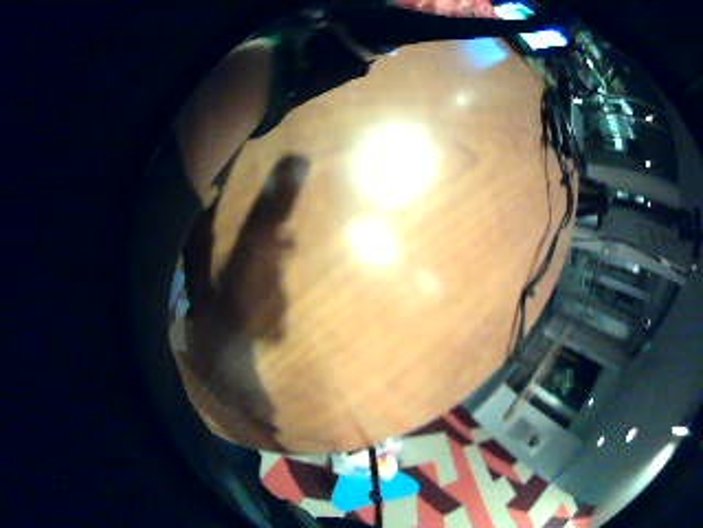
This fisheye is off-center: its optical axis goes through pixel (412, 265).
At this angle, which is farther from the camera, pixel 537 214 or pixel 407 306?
pixel 537 214

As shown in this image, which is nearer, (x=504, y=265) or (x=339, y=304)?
(x=339, y=304)

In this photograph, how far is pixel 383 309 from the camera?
0.087m

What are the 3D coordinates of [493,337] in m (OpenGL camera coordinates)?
(0.075, -0.067, -0.149)

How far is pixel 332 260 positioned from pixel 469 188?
0.081 meters

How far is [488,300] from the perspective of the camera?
127 mm

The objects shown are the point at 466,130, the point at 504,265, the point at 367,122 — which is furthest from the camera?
the point at 504,265

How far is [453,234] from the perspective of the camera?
9.6 cm

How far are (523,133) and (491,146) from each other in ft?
0.201

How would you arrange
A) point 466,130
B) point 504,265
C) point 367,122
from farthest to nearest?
1. point 504,265
2. point 466,130
3. point 367,122

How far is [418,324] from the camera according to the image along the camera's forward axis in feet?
0.327

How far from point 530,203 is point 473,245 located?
7.9cm

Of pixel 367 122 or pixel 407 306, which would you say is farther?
pixel 407 306

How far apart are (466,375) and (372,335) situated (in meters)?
0.118

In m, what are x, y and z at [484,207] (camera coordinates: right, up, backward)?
(0.045, 0.036, -0.102)

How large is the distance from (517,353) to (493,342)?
3.15 inches

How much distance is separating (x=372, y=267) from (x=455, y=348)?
0.091 m

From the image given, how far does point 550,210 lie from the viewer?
0.148 m

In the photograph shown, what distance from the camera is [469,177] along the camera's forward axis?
0.092 metres

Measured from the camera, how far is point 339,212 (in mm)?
67

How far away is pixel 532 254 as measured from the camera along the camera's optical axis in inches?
5.73

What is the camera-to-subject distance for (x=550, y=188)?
141mm

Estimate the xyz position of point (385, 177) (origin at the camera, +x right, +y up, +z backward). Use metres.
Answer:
(-0.011, 0.038, -0.071)
